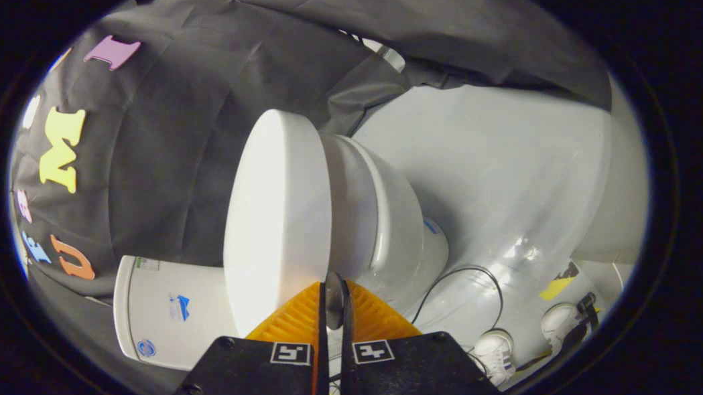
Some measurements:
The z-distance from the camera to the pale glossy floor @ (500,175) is 41.3 centimetres.
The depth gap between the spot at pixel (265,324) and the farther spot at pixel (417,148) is 56.7 centimetres.
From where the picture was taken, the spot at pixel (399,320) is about 8.9 centimetres away.
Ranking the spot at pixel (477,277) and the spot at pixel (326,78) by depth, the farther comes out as the spot at pixel (326,78).
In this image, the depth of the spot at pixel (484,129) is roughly 47.2 centimetres.
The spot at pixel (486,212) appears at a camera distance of 42.0 centimetres.
